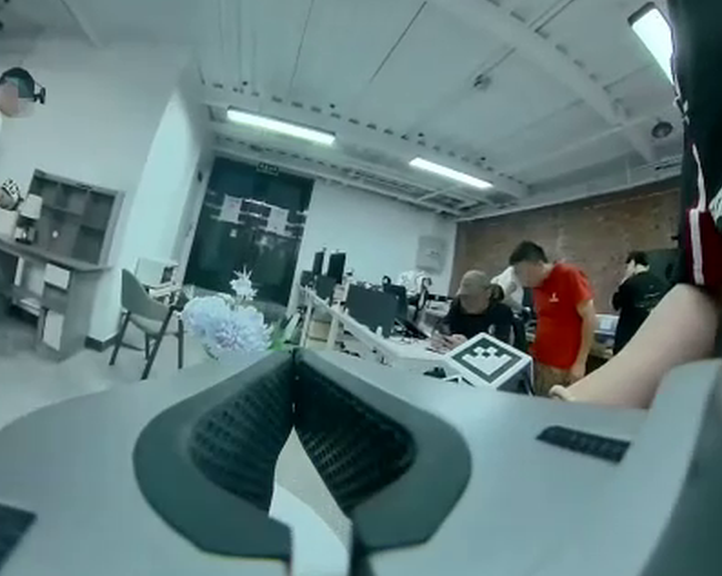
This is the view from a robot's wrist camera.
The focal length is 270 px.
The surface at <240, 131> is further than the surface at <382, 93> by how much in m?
Looks like 1.05 metres.
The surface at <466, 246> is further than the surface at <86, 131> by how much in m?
Looks like 4.66 metres.
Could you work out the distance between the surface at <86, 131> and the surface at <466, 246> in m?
6.81 metres or so.
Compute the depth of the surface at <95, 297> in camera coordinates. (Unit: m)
It's 1.81 metres away.
